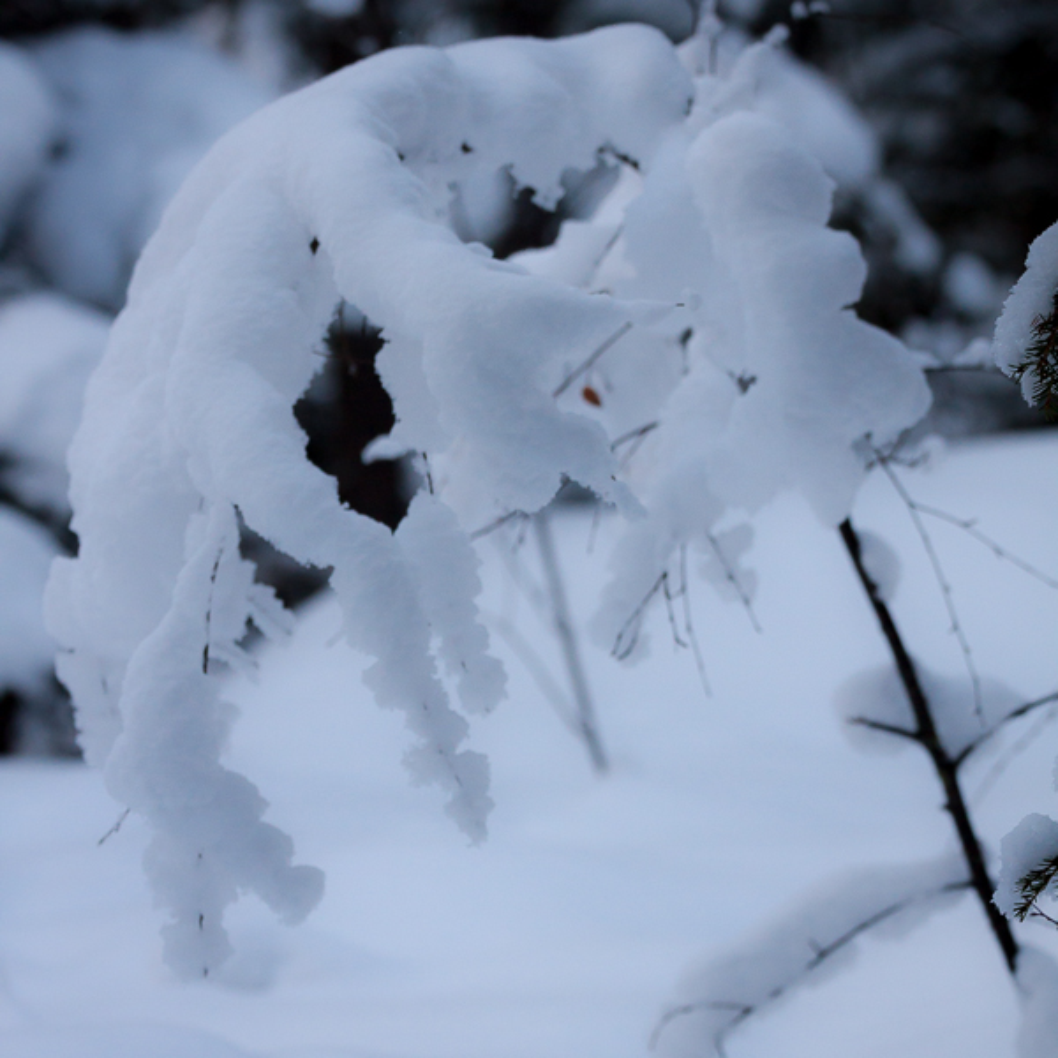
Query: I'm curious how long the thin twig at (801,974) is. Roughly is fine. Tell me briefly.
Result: 12 inches.
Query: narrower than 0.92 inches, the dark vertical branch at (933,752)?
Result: Yes.
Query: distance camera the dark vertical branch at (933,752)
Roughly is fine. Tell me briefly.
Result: It's about 37 inches away.
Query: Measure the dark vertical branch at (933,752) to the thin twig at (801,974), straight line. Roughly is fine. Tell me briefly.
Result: Close to 9 inches.
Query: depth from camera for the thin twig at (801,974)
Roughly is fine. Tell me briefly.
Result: About 37 inches.
